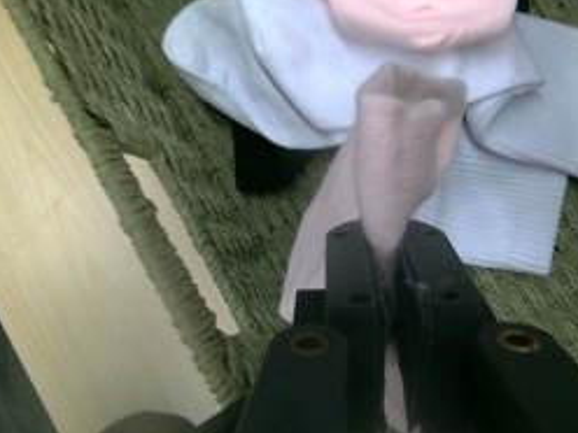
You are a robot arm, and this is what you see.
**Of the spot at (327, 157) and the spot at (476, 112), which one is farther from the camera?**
The spot at (327, 157)

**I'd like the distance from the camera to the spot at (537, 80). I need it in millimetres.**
217 mm

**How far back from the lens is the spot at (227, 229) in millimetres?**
250 mm

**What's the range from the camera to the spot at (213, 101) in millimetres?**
256 mm

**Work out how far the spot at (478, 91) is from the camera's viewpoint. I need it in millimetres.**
217 mm

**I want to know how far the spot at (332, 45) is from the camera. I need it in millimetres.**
235 mm

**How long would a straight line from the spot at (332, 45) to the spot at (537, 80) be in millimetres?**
93 mm

